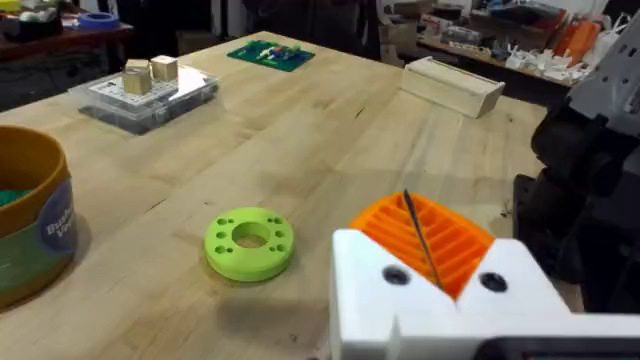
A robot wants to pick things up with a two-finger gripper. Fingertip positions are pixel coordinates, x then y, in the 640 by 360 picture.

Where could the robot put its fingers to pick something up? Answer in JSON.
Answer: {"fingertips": [[198, 259], [293, 270]]}

